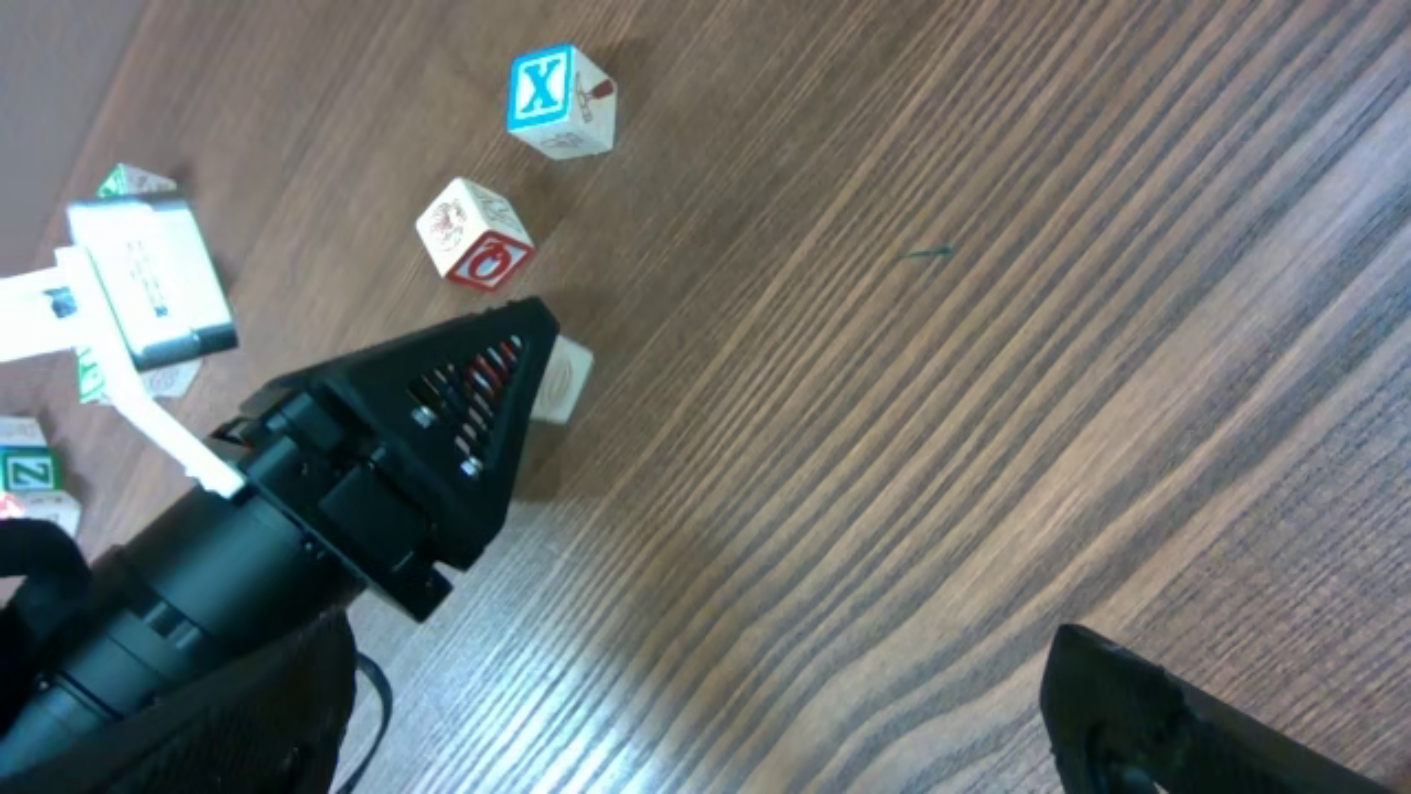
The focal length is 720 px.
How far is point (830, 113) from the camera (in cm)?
24.5
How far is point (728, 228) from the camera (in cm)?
25.9
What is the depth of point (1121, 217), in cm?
20.1
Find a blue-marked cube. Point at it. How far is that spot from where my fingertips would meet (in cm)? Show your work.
Where the fingertips would meet: pixel (697, 658), depth ≈ 9.5 cm
Blue-marked cube: pixel (561, 117), depth ≈ 26.0 cm
Forward = object depth − fingertip depth = 26.0 − 9.5 = 16.5 cm
Right of the fingertips ≈ -5.0 cm
Down from the fingertips ≈ -13.6 cm
Total distance = √(forward² + right² + down²) = √(16.5² + (-5.0)² + (-13.6)²) = 22.0 cm
